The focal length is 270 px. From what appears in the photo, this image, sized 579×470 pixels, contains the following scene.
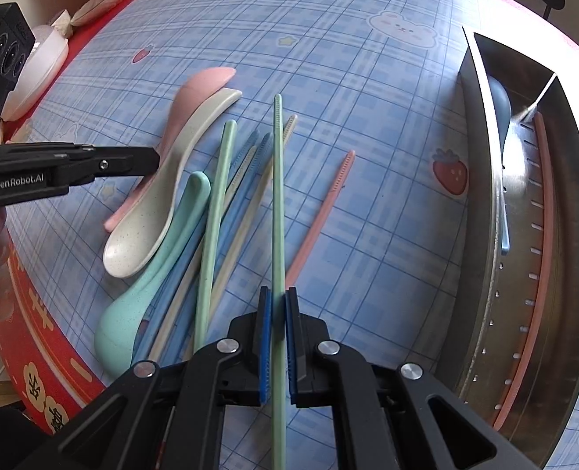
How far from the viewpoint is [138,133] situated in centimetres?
18.5

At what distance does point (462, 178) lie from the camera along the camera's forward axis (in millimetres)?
135

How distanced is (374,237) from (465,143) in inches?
3.62

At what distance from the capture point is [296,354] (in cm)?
7.5

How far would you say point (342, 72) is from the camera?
167 millimetres

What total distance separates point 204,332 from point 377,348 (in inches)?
3.45

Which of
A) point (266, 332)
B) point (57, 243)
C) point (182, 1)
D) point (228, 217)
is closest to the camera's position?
point (266, 332)

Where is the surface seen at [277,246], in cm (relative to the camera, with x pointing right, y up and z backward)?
(-0.6, -0.6, -13.4)

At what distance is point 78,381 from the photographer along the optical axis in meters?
0.14

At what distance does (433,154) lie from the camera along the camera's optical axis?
0.14 meters

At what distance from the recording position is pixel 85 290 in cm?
15.7

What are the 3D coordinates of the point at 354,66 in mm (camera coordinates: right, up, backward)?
(50, 124, -167)

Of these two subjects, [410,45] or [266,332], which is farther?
[410,45]

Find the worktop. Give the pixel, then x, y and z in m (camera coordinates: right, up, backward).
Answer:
(366, 65), at (0.059, 0.125, -0.167)

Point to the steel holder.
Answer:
[576,196]

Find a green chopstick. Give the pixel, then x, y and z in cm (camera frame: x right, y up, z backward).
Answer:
(277, 196), at (-0.6, 2.0, -14.2)

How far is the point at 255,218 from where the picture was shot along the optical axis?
0.15 meters

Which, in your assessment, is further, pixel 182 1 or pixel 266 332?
pixel 182 1

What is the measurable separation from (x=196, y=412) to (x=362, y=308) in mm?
98

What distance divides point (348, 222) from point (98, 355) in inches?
6.76
